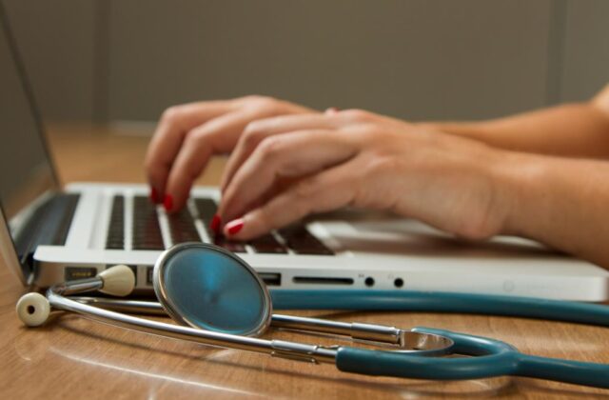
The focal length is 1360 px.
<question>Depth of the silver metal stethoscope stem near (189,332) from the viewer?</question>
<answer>0.471 m</answer>
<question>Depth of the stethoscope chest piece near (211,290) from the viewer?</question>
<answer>0.500 m</answer>
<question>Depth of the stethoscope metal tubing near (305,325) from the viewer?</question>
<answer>0.504 m</answer>
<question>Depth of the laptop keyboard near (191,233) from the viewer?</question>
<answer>0.688 m</answer>
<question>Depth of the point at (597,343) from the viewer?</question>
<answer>0.521 m</answer>
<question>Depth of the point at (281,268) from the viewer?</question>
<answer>0.575 m</answer>
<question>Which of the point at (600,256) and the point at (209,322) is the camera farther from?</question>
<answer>The point at (600,256)</answer>
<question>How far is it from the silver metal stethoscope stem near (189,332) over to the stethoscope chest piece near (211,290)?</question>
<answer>0.032 m</answer>
